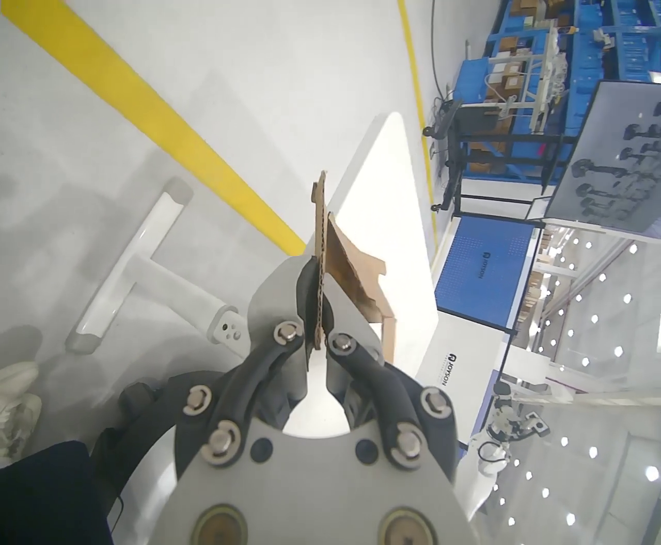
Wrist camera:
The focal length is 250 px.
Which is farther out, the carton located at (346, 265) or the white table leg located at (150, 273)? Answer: the white table leg
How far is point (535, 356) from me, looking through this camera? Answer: about 4.198 metres
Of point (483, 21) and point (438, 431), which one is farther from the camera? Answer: point (483, 21)
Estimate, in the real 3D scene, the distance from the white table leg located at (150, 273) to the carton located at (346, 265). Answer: about 0.529 metres
